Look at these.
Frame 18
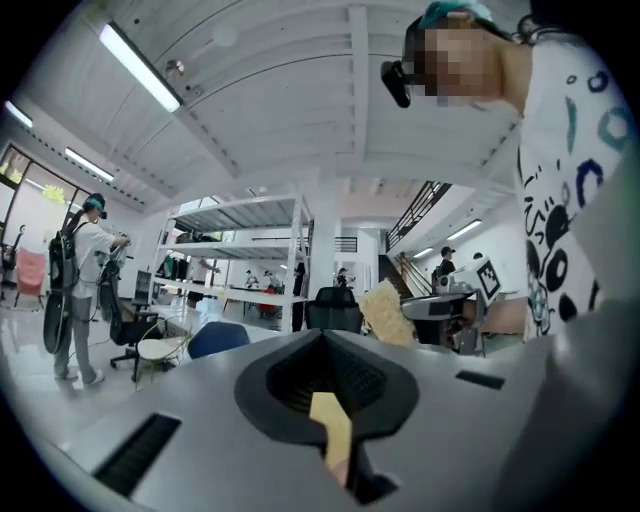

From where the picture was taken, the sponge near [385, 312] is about 20 centimeters away.
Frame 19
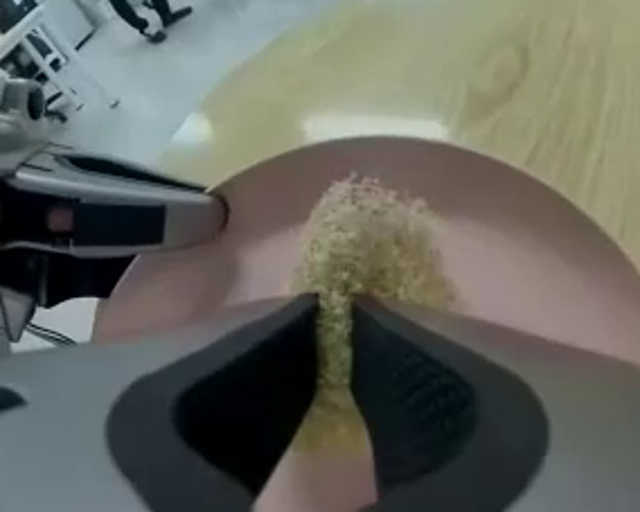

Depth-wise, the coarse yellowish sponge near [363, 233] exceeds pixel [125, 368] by 5 centimeters.
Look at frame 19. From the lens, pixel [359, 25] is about 25 centimeters away.
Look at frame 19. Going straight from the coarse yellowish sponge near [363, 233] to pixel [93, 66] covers 366 centimeters.
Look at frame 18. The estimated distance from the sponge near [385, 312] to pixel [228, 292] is 125 centimeters.
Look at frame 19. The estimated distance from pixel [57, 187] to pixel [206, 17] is 288 centimeters.
